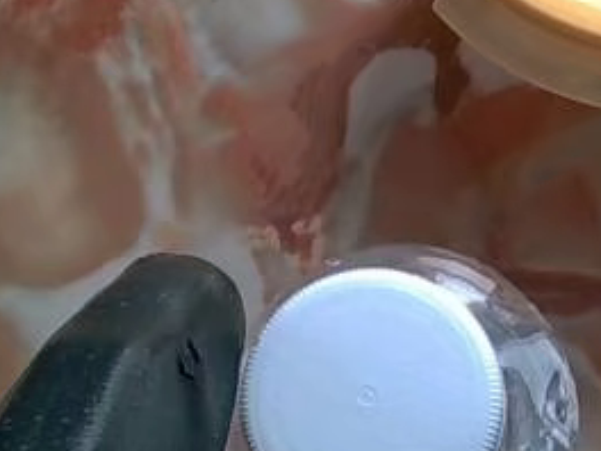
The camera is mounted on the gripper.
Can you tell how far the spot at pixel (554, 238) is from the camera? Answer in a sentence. The depth of the spot at pixel (554, 238) is 0.238 m.
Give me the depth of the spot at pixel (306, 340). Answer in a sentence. The spot at pixel (306, 340) sits 0.107 m from the camera.
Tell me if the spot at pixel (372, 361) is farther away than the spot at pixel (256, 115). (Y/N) N.
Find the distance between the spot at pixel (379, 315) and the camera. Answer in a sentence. The range from the camera to the spot at pixel (379, 315) is 0.106 m.
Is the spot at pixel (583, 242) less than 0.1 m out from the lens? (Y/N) N.
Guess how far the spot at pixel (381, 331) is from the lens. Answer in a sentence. Judging by eye, the spot at pixel (381, 331) is 0.105 m from the camera.
